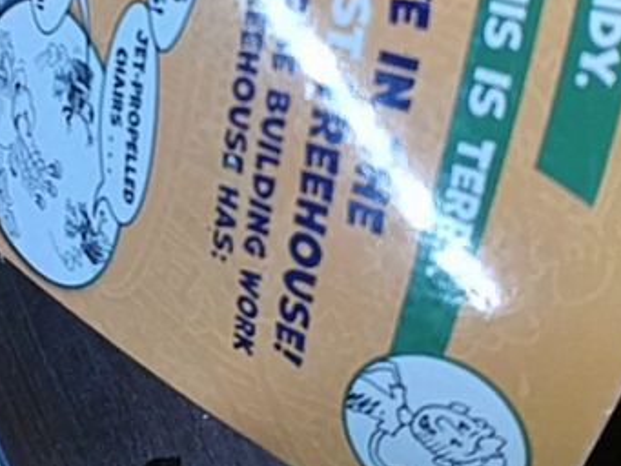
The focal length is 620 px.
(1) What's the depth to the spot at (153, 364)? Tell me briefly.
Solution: Close to 9.2cm.
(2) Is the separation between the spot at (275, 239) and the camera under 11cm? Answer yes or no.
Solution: Yes
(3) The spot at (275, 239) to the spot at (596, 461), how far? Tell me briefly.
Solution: It comes to 5.6cm.
